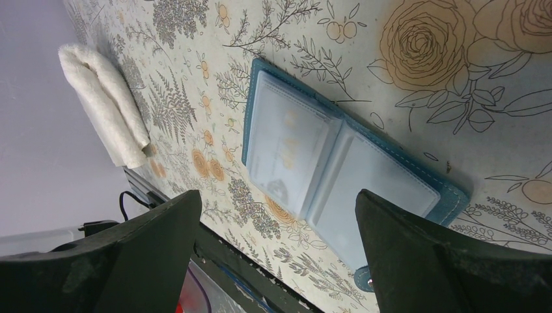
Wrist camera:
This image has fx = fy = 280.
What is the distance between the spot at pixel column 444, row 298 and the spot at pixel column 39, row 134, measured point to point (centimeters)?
79.8cm.
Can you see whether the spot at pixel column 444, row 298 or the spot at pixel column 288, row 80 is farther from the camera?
The spot at pixel column 288, row 80.
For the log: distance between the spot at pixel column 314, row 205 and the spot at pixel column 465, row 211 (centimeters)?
9.3cm.
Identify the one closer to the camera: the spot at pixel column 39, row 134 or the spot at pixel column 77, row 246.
The spot at pixel column 77, row 246.
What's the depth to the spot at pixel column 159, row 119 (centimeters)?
41.1cm.
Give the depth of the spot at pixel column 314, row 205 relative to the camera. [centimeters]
20.2cm.
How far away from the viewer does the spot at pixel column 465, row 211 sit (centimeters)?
13.7cm.
